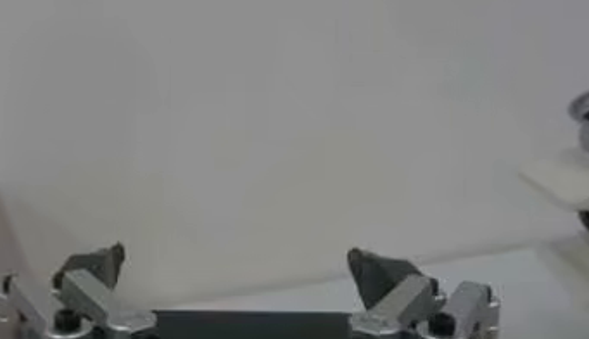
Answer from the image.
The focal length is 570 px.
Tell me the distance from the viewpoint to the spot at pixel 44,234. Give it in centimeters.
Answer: 72.6
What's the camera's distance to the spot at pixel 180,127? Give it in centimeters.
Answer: 70.1
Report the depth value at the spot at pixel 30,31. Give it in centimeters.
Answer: 67.3
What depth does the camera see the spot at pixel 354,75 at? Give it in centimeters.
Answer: 69.3
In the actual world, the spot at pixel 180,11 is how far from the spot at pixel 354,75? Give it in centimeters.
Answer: 22.6
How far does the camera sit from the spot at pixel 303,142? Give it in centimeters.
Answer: 70.8
